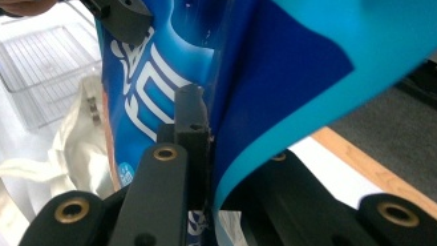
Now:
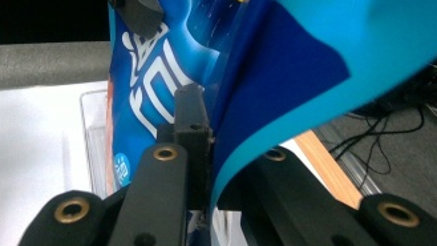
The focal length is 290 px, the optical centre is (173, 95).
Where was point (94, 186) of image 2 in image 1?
[0, 75]
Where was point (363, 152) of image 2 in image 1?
hidden
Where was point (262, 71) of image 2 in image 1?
on the gripper
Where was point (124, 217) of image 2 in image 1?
on the gripper
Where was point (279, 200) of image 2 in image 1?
on the gripper
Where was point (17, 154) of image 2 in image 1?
out of view
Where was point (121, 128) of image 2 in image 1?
moved
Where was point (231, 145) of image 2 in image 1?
on the gripper
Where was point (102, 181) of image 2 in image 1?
[7, 71]
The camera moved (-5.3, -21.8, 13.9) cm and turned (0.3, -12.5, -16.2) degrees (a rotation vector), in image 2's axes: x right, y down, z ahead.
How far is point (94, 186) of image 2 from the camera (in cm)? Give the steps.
Same point in image 1: (0, 75)
Lens distortion: small
With the camera's turn undone = (0, 75) rotated by (-0.3, 12.5, 16.2) degrees = (87, 44)
Disparity in y = 44 - 186 = -142 px
Pixels from centre = 44 - 95 = -51 px
Depth = (focal length · move down - pixels from centre · move ahead) / disparity = (290 · (-21.8) - (-51) · 13.9) / (-142) = (-6322 - (-708.9)) / (-142) = -5613.1 / (-142) = 39.5 cm
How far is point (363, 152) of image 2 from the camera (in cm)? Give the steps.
Same point in image 1: hidden, so can't triangulate
Depth ≈ 133.4 cm
